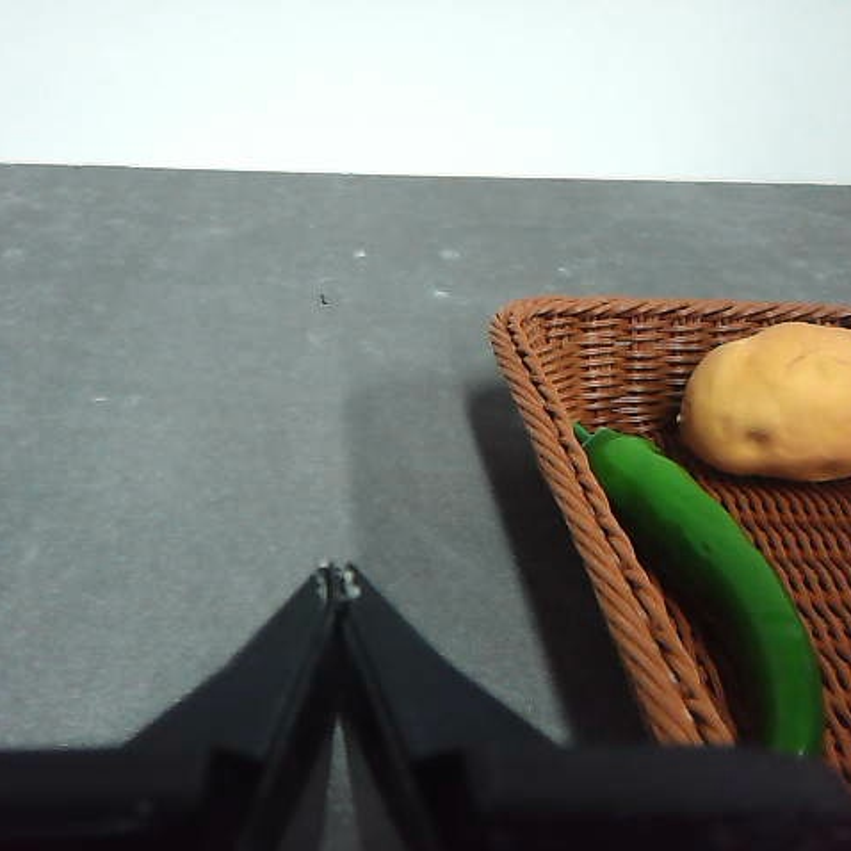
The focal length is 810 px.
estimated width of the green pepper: 0.031 m
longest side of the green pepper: 0.125 m
